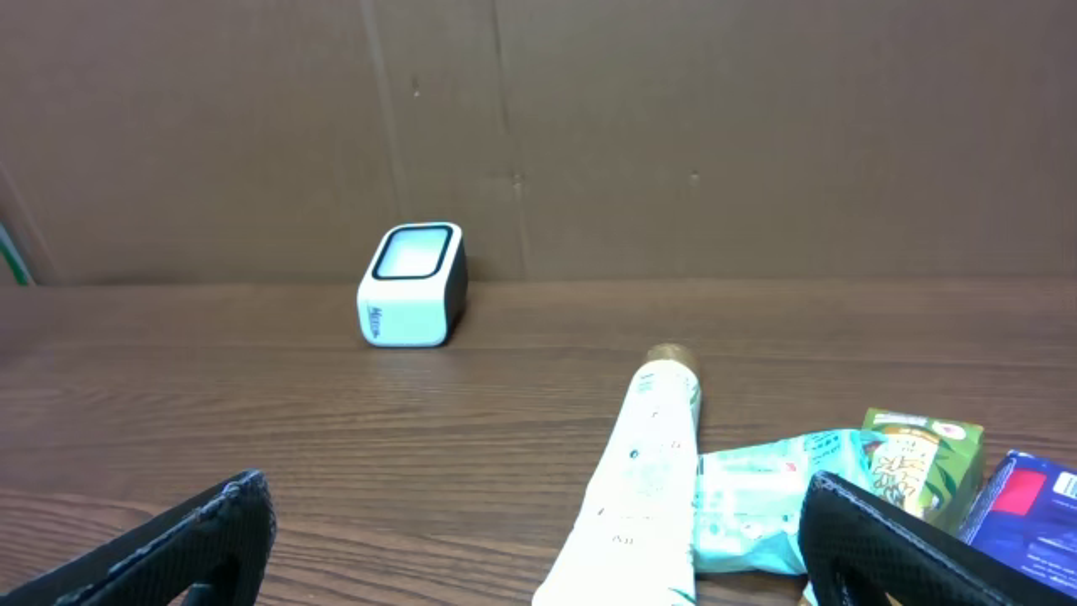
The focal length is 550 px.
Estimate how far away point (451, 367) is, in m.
0.49
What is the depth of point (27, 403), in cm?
51.3
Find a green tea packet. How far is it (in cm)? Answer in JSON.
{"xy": [929, 455], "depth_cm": 26.4}
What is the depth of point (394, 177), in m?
0.65
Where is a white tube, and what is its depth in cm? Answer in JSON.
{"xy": [623, 564], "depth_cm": 25.6}
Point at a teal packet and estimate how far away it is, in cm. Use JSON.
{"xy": [753, 478], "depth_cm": 29.4}
